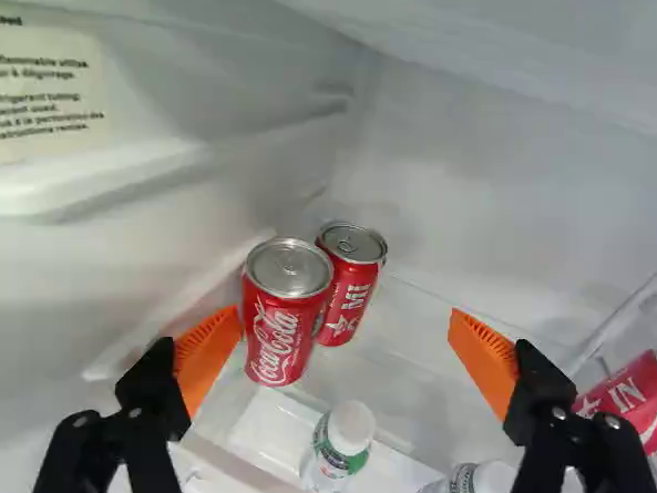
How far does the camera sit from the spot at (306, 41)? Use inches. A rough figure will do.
7 inches

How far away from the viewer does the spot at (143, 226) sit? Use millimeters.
119 millimeters

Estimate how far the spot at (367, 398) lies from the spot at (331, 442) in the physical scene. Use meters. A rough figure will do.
0.17 meters

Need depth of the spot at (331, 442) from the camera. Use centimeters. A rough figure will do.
22 centimeters

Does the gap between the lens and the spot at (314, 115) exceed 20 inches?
no

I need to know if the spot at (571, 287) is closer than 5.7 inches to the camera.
no

